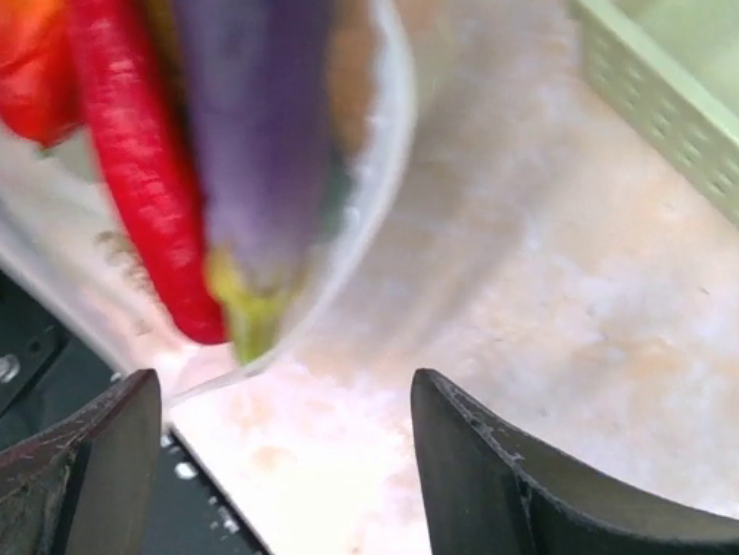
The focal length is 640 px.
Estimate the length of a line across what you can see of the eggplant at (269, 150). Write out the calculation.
Actual size ≈ 3.7 cm
Edge pixels: (193, 150), (331, 150)
Apparent size = 331 - 193 = 138 px
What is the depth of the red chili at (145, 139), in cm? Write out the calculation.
Actual size ≈ 2.5 cm
Edge pixels: (96, 151), (181, 132)
Apparent size = √((181 - 96)² + (151 - 132)²) = 87 px
Distance = focal length · actual size / apparent size = 640 · 2.5 / 87 = 18.4 cm
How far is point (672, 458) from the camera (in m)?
0.242
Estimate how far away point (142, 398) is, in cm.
12.5
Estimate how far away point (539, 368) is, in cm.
26.3
